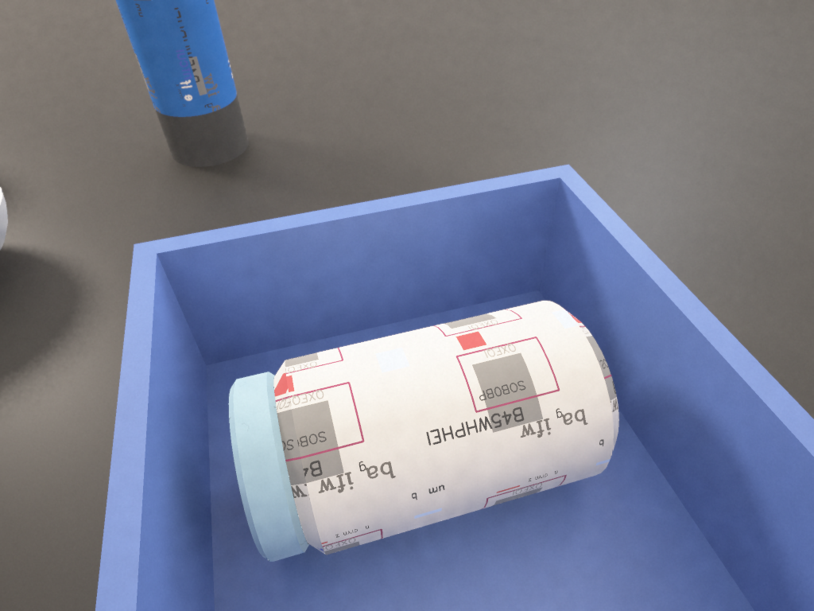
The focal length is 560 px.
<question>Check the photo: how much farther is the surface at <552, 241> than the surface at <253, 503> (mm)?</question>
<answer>113</answer>
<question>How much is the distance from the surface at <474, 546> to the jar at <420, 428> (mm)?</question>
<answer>67</answer>
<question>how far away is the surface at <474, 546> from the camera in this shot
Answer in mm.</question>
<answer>211</answer>
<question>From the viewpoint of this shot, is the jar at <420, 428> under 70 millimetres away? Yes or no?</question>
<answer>No</answer>
